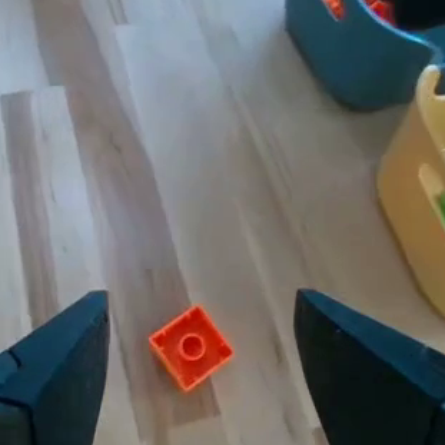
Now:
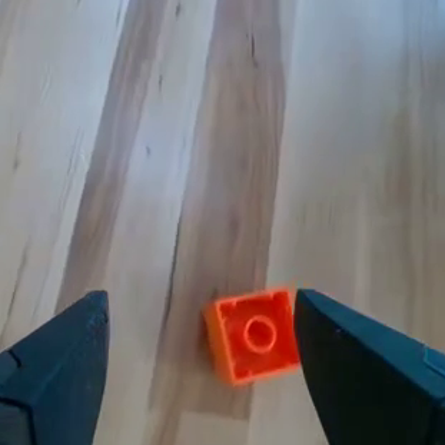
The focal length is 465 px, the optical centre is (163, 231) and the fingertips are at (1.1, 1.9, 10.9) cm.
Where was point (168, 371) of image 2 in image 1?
[144, 406]
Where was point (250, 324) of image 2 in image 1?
[182, 342]
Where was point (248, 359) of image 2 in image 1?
[190, 368]
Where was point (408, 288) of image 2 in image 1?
[298, 255]
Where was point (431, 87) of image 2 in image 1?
[255, 101]
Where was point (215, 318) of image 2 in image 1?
[156, 349]
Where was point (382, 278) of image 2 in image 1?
[278, 258]
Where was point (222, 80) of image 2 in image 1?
[98, 172]
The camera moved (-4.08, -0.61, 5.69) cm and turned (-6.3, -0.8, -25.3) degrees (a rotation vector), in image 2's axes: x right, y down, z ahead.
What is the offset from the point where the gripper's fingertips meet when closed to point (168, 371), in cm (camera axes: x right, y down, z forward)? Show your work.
Match in image 1: (144, 406)
Lens distortion: small
Corrected for the turn = (144, 406) rotated by (6.3, 0.8, 25.3) degrees = (91, 329)
Parallax in x = 91 - 168 = -77 px
Pixels from centre = 91 - 163 = -72 px
Depth = (focal length * move right - pixels from centre * move ahead) / parallax = (465 * (-4.08) - (-72) * 5.69) / (-77) = (-1897.2 - (-409.68)) / (-77) = -1487.52 / (-77) = 19.3 cm
Right of the camera = (x - centre x) * depth / focal length = (168 - 163) * 19.3 / 465 = 0.2 cm
Down from the camera = (y - centre y) * depth / focal length = (371 - 231) * 19.3 / 465 = 5.8 cm
From the fingertips = (right, down, depth) - fingertips = (0.2, 5.8, 19.3) - (1.1, 1.9, 10.9) = (-0.9, 3.9, 8.4) cm
Would the fingertips close on that exact spot? no
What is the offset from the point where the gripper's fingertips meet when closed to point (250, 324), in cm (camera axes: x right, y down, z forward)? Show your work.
Match in image 1: (182, 342)
Lens distortion: small
Corrected for the turn = (182, 342) rotated by (6.3, 0.8, 25.3) degrees = (151, 290)
Parallax in x = 151 - 250 = -99 px
Pixels from centre = 151 - 163 = -12 px
Depth = (focal length * move right - pixels from centre * move ahead) / parallax = (465 * (-4.08) - (-12) * 5.69) / (-99) = (-1897.2 - (-68.28)) / (-99) = -1828.92 / (-99) = 18.5 cm
Right of the camera = (x - centre x) * depth / focal length = (250 - 163) * 18.5 / 465 = 3.5 cm
Down from the camera = (y - centre y) * depth / focal length = (324 - 231) * 18.5 / 465 = 3.7 cm
From the fingertips = (right, down, depth) - fingertips = (3.5, 3.7, 18.5) - (1.1, 1.9, 10.9) = (2.4, 1.8, 7.6) cm
Would the fingertips close on that exact spot? no
